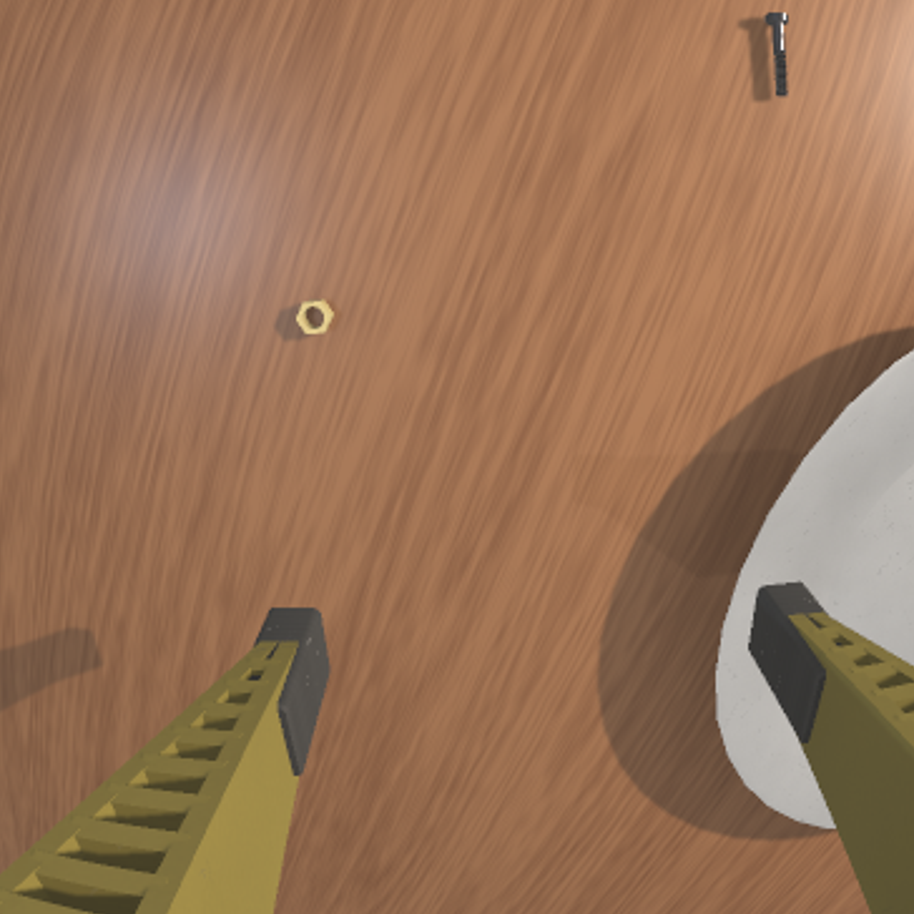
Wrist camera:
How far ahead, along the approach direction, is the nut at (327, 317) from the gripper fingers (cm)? 10.9 cm.
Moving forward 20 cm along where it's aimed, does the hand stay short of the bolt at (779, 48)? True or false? False.
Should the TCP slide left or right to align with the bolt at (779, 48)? Right.
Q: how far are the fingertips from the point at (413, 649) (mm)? 143 mm.
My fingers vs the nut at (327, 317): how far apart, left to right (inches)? 2.2 in left.
